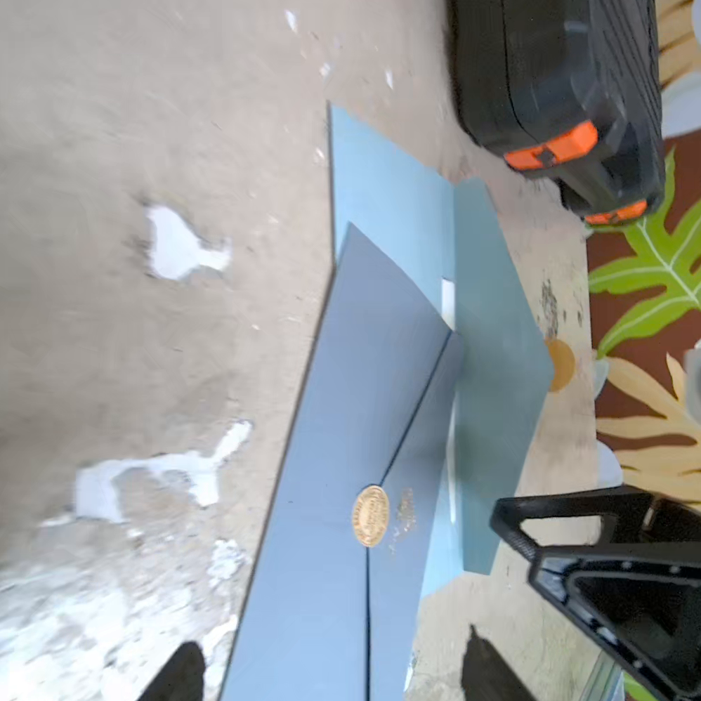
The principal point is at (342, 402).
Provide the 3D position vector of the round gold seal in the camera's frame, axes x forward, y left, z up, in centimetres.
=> (22.3, -1.4, -4.5)
